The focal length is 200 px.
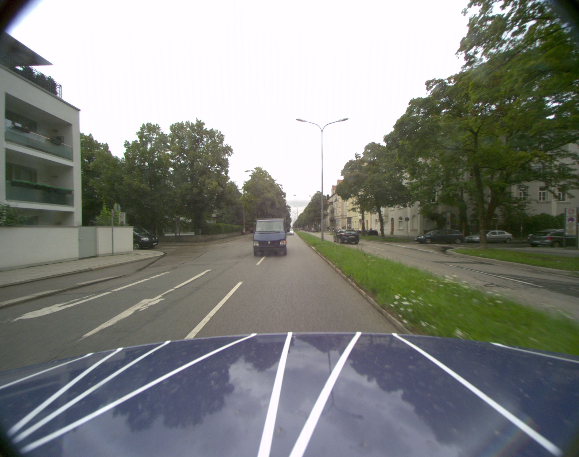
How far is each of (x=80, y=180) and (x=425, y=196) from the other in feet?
97.7

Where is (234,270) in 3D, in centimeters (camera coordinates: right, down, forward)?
(-229, 161, 829)

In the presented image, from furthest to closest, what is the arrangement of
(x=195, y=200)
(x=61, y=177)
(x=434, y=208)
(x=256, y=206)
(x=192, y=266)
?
(x=256, y=206) → (x=434, y=208) → (x=195, y=200) → (x=61, y=177) → (x=192, y=266)

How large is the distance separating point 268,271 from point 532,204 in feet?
132

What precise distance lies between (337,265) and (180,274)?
602cm

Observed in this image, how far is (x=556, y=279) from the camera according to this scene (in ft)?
23.9

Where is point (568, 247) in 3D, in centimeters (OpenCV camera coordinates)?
(2249, 138, 1643)

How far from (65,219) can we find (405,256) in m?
21.6

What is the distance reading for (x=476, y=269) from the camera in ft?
28.0

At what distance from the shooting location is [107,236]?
11599 millimetres

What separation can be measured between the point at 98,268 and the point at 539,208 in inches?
1851

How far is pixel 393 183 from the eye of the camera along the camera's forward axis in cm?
2258

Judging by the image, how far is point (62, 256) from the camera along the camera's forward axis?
931cm

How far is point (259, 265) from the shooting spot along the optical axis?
30.2 feet

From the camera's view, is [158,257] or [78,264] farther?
[158,257]

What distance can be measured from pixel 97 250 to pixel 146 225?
14.9 metres

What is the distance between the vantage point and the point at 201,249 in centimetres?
1673

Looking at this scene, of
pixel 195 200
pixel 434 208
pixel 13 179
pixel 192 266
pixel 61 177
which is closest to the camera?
pixel 192 266

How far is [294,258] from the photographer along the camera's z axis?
11105 mm

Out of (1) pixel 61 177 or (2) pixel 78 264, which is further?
(1) pixel 61 177

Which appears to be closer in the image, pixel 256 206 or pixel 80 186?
pixel 80 186

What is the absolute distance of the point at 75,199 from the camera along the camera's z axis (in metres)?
13.1

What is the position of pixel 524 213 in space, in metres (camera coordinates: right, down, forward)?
(32.32, -2.40, 28.14)
